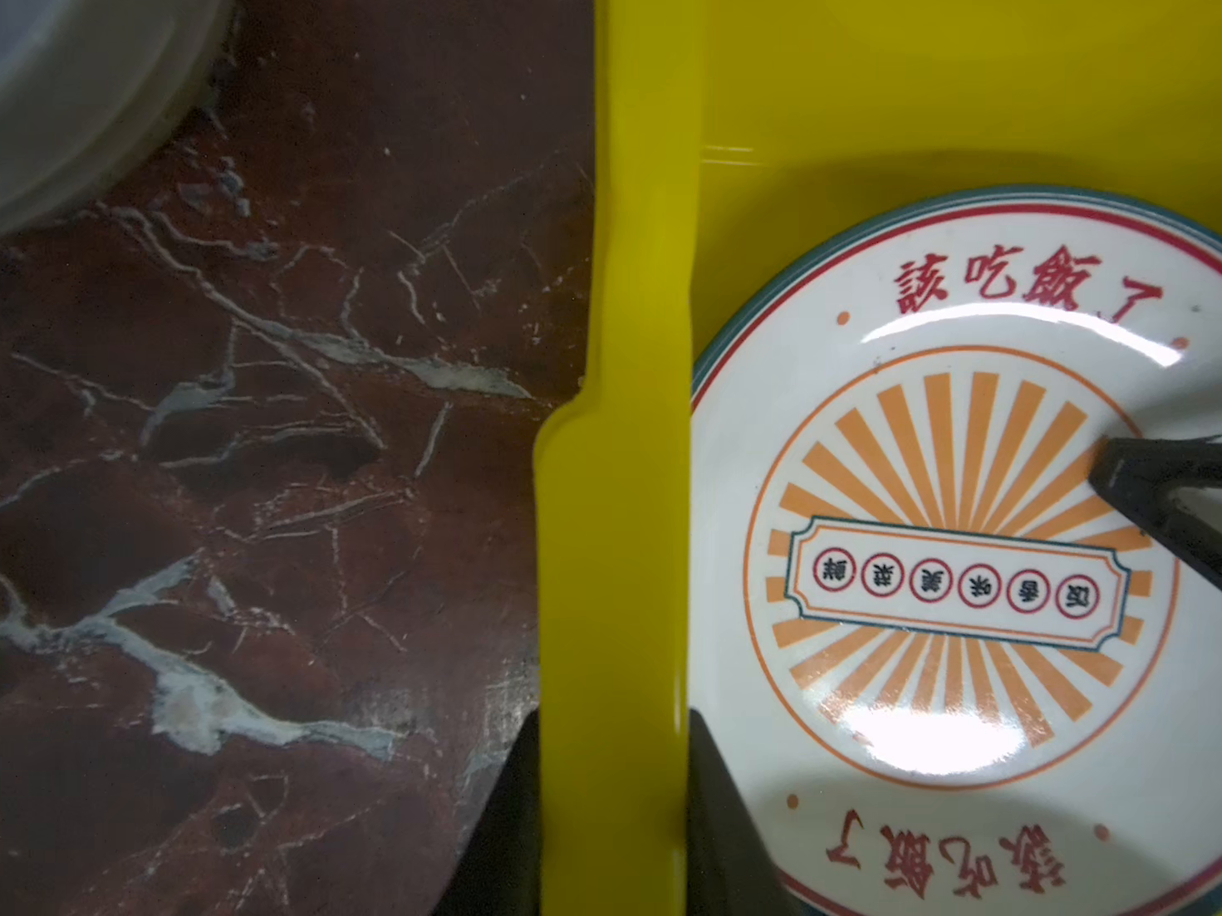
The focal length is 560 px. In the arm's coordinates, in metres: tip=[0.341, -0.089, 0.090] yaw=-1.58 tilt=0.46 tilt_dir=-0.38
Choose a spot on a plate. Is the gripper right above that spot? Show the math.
Plate: pixel (1008, 723)
Spot straight below the gripper: (608, 739)
Offset right in the picture: about 0.132 m
Offset up in the picture: about -0.039 m, ignoring height (the point only appears above the landing spot because of the viewpoint)
Picture right, in the arm's axes = (cos(yaw), sin(yaw)) = (cos(-1.58), sin(-1.58)) = (-0.009, -1.000)
Picture up, in the arm's axes = (-sin(yaw), cos(yaw)) = (1.000, -0.009)
Move = offset right * picture right + offset up * picture up = 0.132 * (-0.009, -1.000) + (-0.039) * (1.000, -0.009) = (-0.040, -0.132) m
New position = tip + move = (0.341, -0.089) + (-0.040, -0.132) = (0.301, -0.221) m
Distance to move = sqrt((-0.040)^2 + (-0.132)^2) = 0.138 m
Lined up (within 0.02 m)? 0.138 >= 0.02, so no
